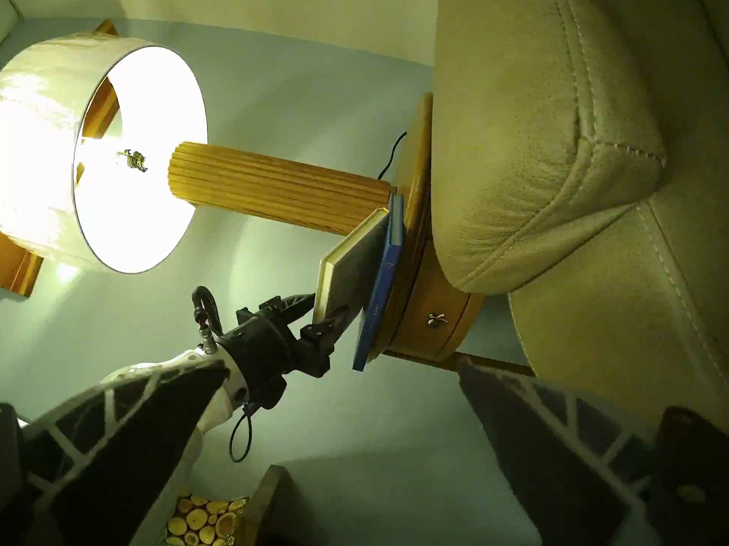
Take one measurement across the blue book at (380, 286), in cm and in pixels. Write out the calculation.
True span ≈ 24.0 cm
Edge pixels: (361, 371), (402, 196)
Apparent span = √((402 − 361)² + (371 − 196)²) = 180 px
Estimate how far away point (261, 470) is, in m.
0.862
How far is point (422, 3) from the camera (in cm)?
105.4
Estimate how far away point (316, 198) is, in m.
0.649
